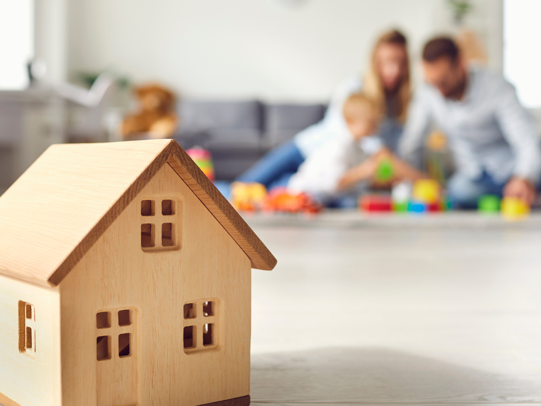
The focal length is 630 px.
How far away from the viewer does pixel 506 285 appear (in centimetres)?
107

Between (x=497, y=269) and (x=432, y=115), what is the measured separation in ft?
6.50

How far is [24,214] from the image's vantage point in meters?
0.45

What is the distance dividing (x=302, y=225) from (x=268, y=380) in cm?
187

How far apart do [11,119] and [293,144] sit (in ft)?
7.62

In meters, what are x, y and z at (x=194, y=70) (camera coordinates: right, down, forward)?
(-0.77, -1.36, 6.49)

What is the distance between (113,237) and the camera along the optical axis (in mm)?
394

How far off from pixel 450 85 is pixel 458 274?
198 centimetres

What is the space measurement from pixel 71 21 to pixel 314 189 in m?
4.30

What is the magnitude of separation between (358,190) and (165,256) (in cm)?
290

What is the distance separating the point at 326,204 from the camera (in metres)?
3.19

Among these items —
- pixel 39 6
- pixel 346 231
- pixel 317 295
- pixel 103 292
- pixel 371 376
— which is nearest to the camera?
pixel 103 292

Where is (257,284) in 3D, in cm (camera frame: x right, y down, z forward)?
(-2, 14, 107)

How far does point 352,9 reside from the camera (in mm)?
6444

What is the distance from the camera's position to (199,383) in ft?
1.43

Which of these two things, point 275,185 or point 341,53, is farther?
point 341,53

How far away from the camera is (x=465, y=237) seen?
2.01 meters

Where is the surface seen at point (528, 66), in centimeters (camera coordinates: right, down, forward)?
(270, -143, 648)

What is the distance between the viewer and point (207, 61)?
6496mm

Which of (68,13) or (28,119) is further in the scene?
(68,13)

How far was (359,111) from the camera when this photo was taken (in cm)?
319

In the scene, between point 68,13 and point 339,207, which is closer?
point 339,207

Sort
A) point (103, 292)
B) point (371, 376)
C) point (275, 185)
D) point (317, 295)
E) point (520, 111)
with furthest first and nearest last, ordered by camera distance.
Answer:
point (275, 185), point (520, 111), point (317, 295), point (371, 376), point (103, 292)
